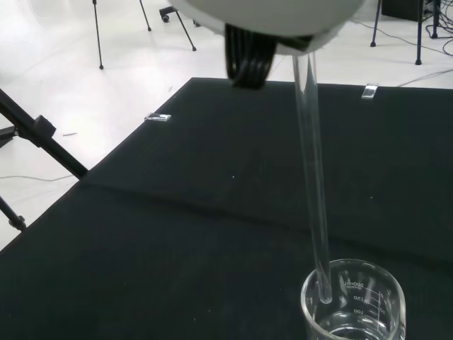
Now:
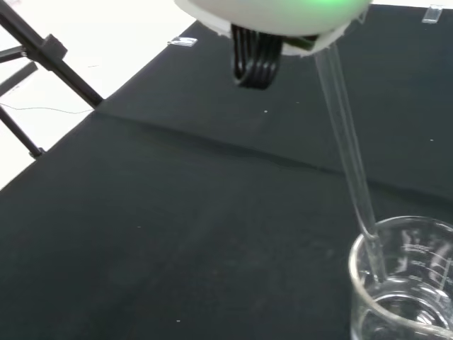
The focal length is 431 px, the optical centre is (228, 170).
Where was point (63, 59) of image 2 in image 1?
[52, 137]
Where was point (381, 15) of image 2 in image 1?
[327, 93]
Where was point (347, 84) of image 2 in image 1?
[302, 152]
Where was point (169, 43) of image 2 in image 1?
[146, 119]
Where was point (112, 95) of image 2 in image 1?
[95, 166]
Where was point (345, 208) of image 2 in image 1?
[303, 258]
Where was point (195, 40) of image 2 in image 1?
[169, 116]
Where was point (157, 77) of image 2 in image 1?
[136, 149]
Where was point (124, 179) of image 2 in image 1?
[109, 242]
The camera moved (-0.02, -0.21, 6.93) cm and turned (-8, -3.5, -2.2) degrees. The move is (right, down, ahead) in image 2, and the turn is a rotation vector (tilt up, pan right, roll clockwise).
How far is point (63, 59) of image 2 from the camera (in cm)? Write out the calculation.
Match in image 1: (52, 137)
Lens distortion: small
Corrected for the turn = (52, 137) rotated by (8, 3.5, 2.2) degrees = (81, 71)
Disparity in x = 81 − 63 = 18 px
Pixels from centre = 81 − 228 = -147 px
Depth = (focal length × move right − pixels from centre × move ahead) ÷ disparity = (431 × (-0.02) − (-147) × 6.93) ÷ 18 = (-8.62 − (-1018.71)) ÷ 18 = 1010.09 ÷ 18 = 56.1 cm
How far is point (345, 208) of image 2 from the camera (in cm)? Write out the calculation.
Match in image 1: (303, 258)
Lens distortion: small
Corrected for the turn = (303, 258) rotated by (8, 3.5, 2.2) degrees = (327, 201)
Disparity in x = 327 − 345 = -18 px
Pixels from centre = 327 − 228 = 99 px
Depth = (focal length × move right − pixels from centre × move ahead) ÷ disparity = (431 × (-0.02) − 99 × 6.93) ÷ (-18) = (-8.62 − 686.07) ÷ (-18) = -694.69 ÷ (-18) = 38.6 cm
